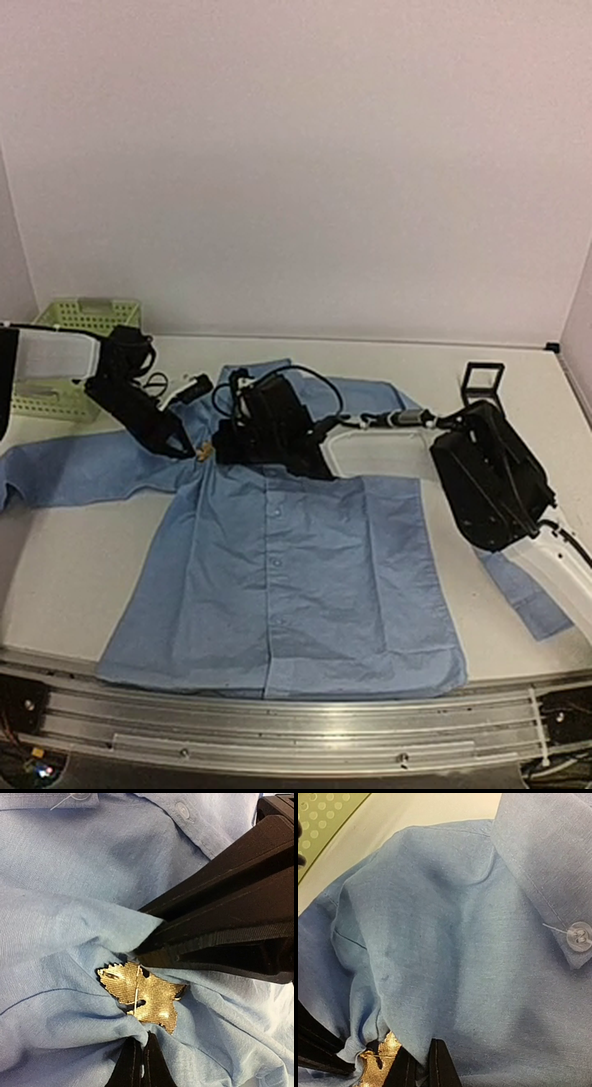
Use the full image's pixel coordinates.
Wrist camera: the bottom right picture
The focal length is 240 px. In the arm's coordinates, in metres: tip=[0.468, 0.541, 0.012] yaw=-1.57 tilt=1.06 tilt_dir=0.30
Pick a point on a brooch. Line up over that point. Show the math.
Brooch: at (372, 1072)
Where the gripper would land: (421, 1054)
Error right in the picture ≈ -0.025 m
Error up in the picture ≈ -0.009 m
Picture right, in the arm's axes = (cos(yaw), sin(yaw)) = (cos(-1.57), sin(-1.57)) = (0.001, -1.000)
Picture up, in the arm's axes = (-sin(yaw), cos(yaw)) = (1.000, 0.001)
Move = error right × picture right + error up × picture up = -0.025 × (0.001, -1.000) + (-0.009) × (1.000, 0.001) = (-0.009, 0.025) m
Goal = tip + move = (0.468, 0.541) + (-0.009, 0.025) = (0.459, 0.566) m
Length of the move = √((-0.009)² + 0.025²) = 0.027 m
Already lined up (within 0.02 m)? 0.027 ≥ 0.02, so no
